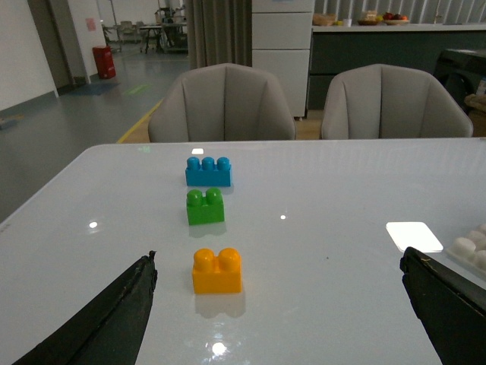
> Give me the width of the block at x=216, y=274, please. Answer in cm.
6.2 cm.
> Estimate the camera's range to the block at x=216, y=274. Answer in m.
0.383 m.
